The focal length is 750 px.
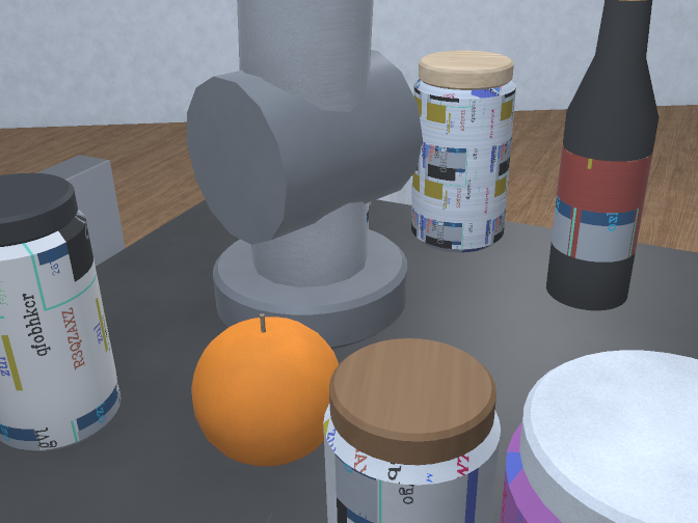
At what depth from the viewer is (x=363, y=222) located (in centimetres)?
52.4

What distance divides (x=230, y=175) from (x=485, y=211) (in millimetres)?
230

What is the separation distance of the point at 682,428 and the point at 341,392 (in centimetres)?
12.6

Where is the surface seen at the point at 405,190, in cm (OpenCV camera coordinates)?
(17.2, -21.6, 229.1)

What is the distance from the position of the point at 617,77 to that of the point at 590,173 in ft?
0.211

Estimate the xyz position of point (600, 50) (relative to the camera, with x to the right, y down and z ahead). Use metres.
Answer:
(0.163, -0.137, 0.488)

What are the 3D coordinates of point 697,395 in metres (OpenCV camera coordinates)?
(0.104, 0.040, 0.226)

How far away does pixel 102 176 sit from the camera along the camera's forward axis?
2514mm

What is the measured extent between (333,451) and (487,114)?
35.9 cm

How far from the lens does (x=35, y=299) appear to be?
0.380 m

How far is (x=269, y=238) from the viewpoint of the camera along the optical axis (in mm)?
475

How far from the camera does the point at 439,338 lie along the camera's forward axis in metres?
0.521

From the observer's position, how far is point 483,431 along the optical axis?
28.3cm

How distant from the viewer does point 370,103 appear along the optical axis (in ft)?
1.583

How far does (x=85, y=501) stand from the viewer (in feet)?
1.286

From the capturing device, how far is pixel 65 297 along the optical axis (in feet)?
1.280

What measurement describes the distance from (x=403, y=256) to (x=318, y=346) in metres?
0.178
